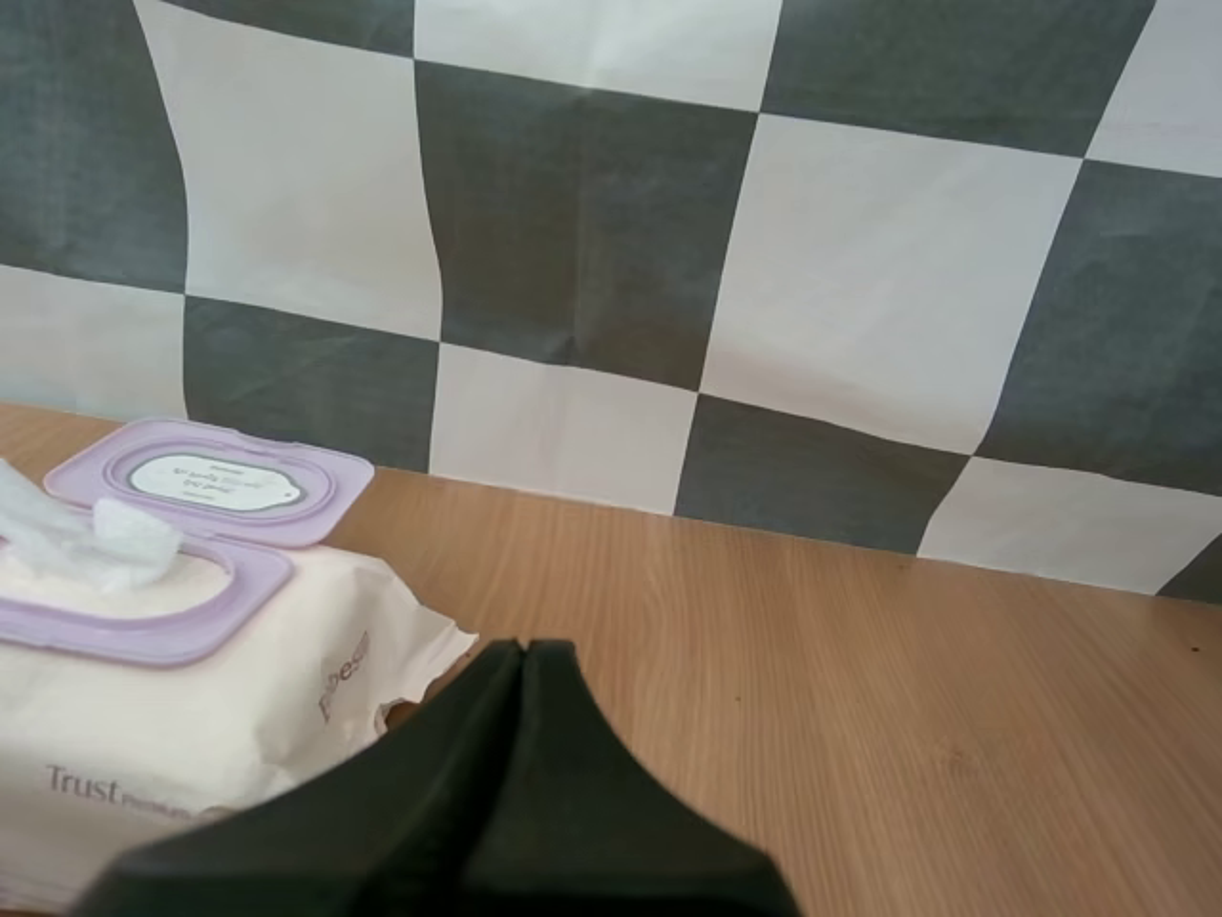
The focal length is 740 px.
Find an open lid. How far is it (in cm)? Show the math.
Location: (212, 480)
Edges: (79, 454), (347, 509)
Size in pixels = sqrt((347 - 79)**2 + (509 - 454)**2) = 274 px
Physical size ~ 11.1 cm
Depth = focal length * physical size / size in pixels = 740 * 11.1 / 274 = 30.0 cm
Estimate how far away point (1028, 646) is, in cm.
39.8
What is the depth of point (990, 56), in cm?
32.3
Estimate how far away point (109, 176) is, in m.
0.410
